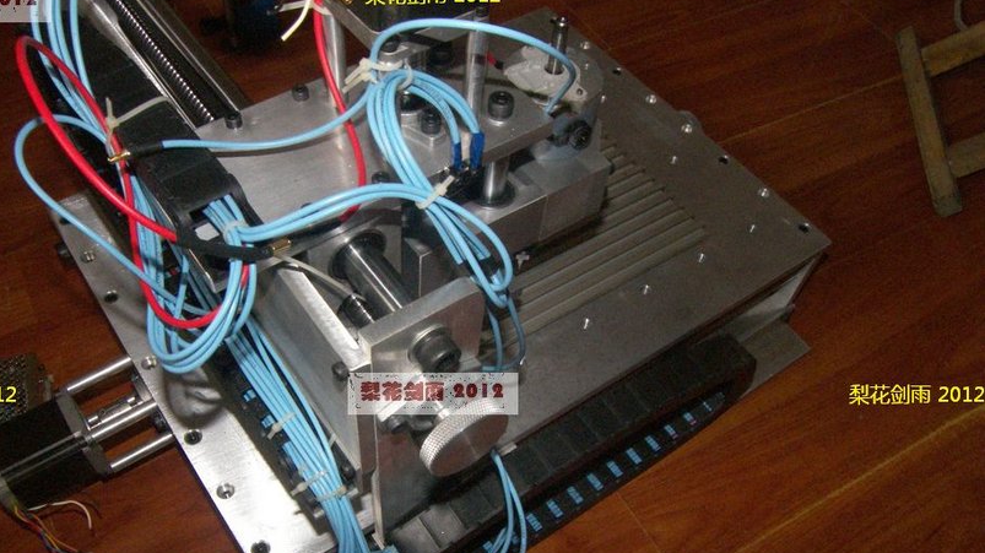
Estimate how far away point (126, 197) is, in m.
0.337
